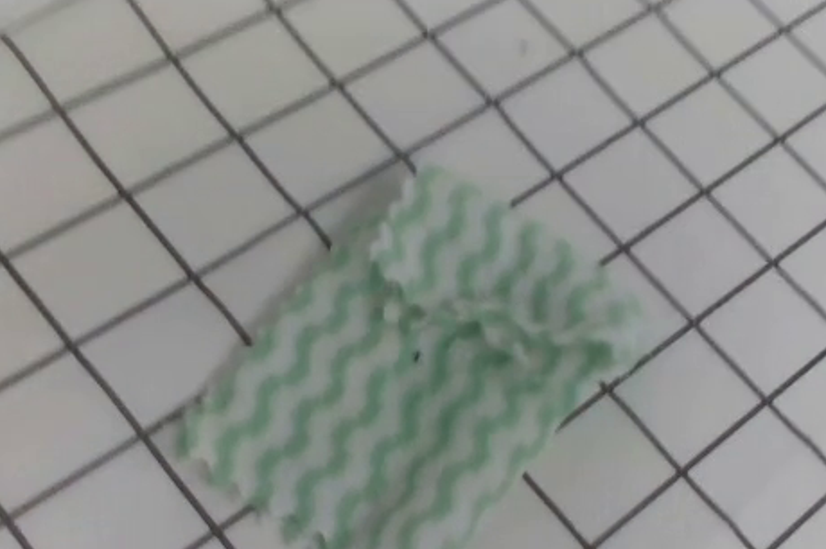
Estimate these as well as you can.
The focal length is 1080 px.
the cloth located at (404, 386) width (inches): 4.0
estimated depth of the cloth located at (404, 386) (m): 0.373
